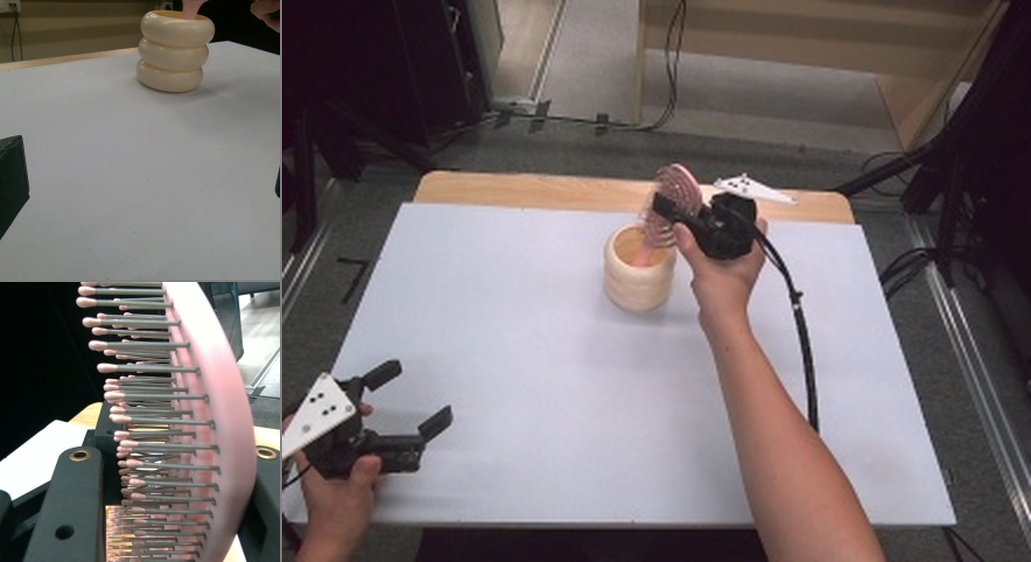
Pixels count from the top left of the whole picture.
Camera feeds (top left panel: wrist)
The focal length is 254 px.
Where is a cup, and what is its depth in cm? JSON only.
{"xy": [175, 53], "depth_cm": 33.4}
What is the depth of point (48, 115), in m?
0.291
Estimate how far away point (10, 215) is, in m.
0.082
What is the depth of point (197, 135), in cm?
27.7
